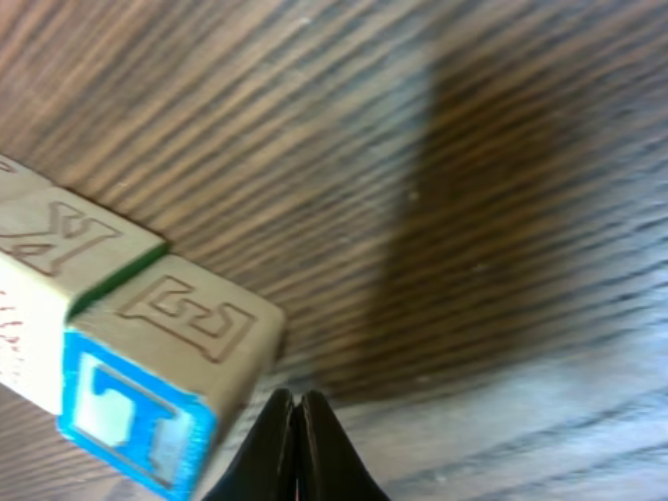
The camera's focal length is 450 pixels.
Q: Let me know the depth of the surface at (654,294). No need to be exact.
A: ~7 cm
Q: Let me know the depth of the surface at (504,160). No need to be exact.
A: ~7 cm
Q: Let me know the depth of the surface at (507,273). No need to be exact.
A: ~8 cm
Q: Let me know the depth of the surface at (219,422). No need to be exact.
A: ~7 cm
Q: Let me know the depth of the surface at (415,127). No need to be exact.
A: ~7 cm
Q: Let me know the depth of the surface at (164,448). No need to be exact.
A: ~8 cm
